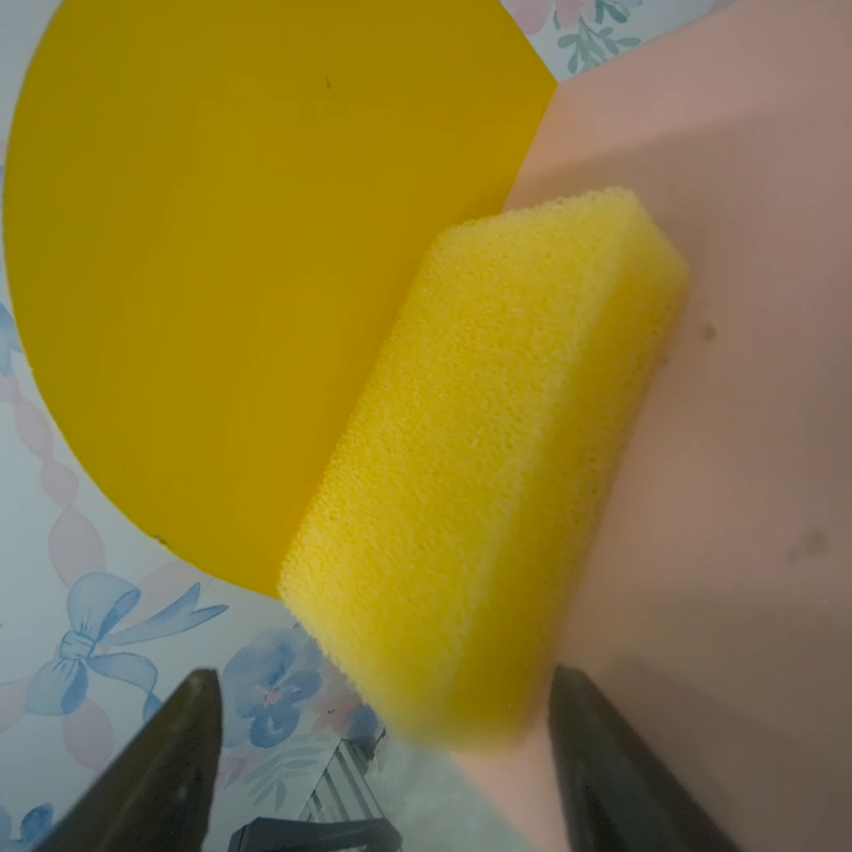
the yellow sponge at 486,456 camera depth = 11.3 centimetres.
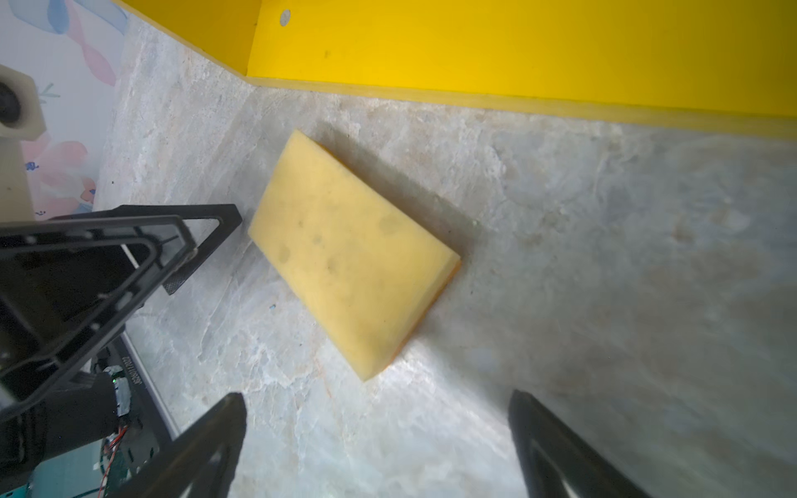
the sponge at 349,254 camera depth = 13.5 centimetres.
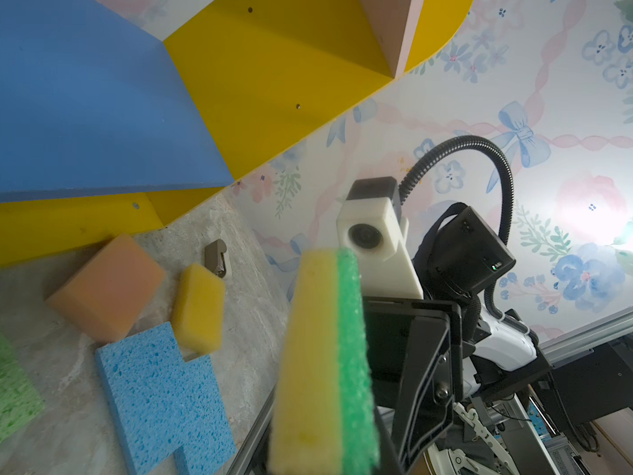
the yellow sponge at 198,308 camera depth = 41.6 centimetres.
